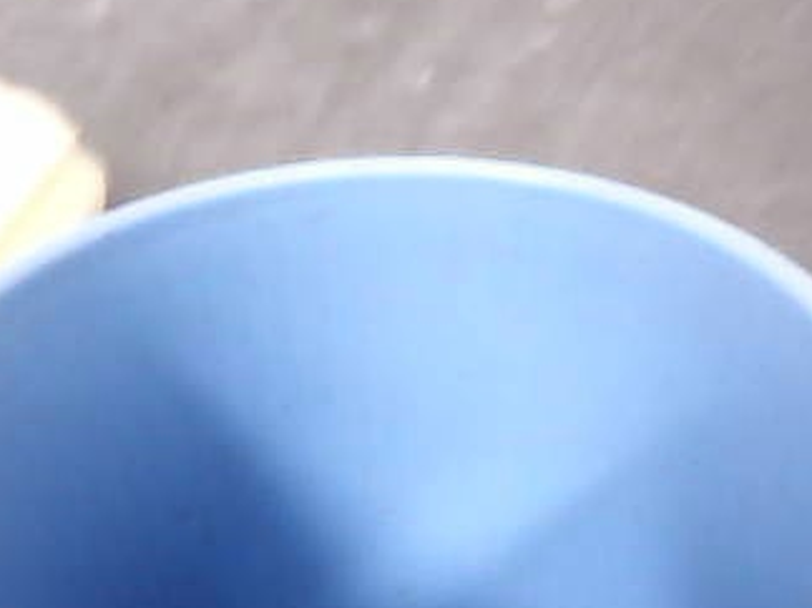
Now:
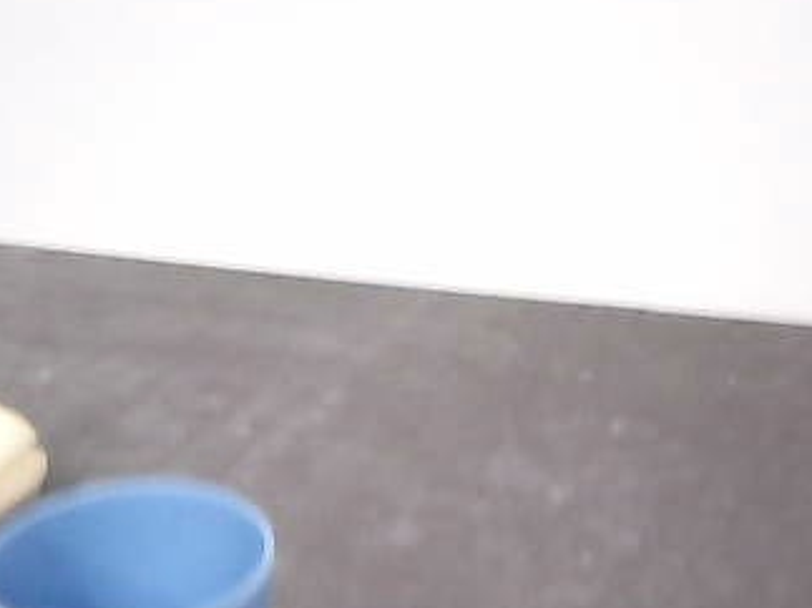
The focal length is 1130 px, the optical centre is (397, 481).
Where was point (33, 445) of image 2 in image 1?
[76, 148]
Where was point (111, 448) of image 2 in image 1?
[213, 131]
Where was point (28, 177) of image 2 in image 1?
out of view
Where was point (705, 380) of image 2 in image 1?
out of view
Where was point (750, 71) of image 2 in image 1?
out of view
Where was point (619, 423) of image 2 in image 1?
out of view
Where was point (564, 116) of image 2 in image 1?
out of view
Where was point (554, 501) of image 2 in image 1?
out of view
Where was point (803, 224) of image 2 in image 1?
out of view
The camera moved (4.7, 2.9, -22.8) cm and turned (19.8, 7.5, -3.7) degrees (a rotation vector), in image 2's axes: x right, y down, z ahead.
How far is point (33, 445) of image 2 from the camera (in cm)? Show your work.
In image 1: (76, 148)
Lens distortion: small
Corrected for the turn = (76, 148) rotated by (-19.8, -7.5, 3.7) degrees = (-64, 518)
Shift in x = -64 - 33 = -97 px
Pixels from centre = -64 - 397 = -461 px
Depth = (focal length · move right - pixels from centre · move ahead) / shift = (1130 · 4.7 - (-461) · (-22.8)) / (-97) = (5311 - 10510.8) / (-97) = -5199.8 / (-97) = 53.6 cm
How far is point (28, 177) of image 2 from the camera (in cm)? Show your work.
In image 1: out of view, so can't triangulate
Depth by eye ≈ 88.2 cm
